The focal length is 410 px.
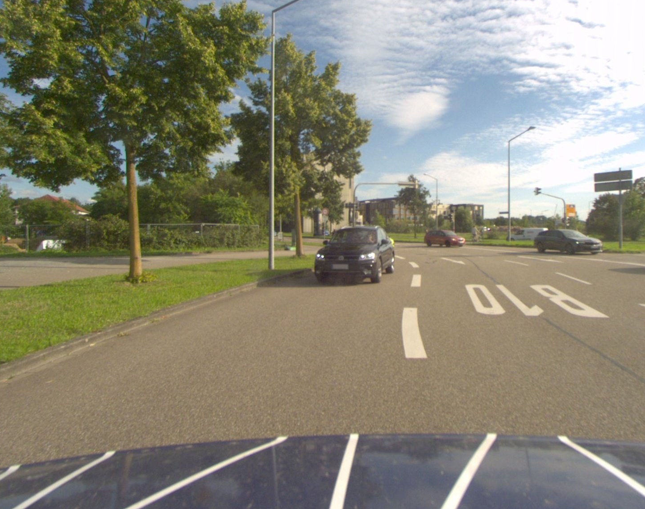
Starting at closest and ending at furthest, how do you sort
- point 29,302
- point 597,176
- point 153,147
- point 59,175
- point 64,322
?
point 64,322 → point 59,175 → point 29,302 → point 153,147 → point 597,176

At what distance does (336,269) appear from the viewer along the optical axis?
1107 centimetres

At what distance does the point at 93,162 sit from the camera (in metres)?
8.78

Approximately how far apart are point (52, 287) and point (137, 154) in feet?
13.6

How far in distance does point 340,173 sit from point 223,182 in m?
24.4

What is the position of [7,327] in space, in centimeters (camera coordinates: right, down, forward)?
(-520, 119, 733)

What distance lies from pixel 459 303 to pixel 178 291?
677 cm

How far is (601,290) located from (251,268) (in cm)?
1212

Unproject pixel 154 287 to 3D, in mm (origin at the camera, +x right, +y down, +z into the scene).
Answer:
(-4207, 793, 10768)

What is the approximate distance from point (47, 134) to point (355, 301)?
6.91 metres

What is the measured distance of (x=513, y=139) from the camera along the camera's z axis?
35106mm

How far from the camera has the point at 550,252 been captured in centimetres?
2472

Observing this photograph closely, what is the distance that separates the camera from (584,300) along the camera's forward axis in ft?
28.2

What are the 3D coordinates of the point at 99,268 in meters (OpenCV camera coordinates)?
(-8.33, 0.47, 16.16)

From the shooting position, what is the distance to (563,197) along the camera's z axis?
4512 cm

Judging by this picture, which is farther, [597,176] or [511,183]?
[511,183]

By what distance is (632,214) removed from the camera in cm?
4928

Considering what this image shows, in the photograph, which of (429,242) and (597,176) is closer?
(597,176)

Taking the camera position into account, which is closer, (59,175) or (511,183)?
(59,175)

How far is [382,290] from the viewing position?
1092 cm

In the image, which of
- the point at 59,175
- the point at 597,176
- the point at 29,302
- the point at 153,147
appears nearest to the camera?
the point at 59,175

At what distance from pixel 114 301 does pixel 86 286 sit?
9.30 feet

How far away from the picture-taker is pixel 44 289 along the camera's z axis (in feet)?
36.9
